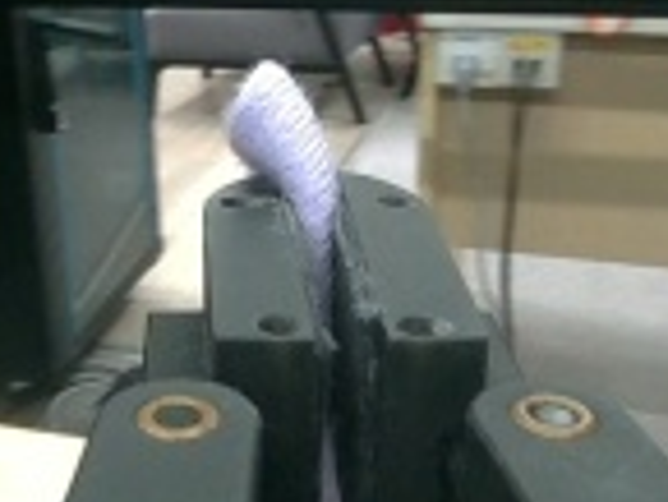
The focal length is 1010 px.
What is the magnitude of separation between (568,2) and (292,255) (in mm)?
1005

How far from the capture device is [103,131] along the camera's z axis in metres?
1.903

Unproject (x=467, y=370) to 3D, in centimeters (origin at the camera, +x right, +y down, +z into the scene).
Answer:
(1.0, 0.9, 8.1)

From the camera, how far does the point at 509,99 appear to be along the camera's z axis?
147.0 cm

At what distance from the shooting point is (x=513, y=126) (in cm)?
147.6

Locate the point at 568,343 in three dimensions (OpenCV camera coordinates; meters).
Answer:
(0.465, 0.184, 2.087)

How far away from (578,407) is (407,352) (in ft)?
0.043

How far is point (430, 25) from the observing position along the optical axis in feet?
4.801

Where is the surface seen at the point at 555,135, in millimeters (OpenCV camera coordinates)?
(312, -167, 1473)

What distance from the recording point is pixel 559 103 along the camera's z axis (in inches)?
57.35

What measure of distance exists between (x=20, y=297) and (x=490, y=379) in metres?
1.609

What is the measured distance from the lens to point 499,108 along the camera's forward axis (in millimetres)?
1474

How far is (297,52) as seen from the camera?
3496 millimetres

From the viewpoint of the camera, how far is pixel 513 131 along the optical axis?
1478 millimetres

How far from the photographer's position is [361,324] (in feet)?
0.275

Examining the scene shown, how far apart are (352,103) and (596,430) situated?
3528mm
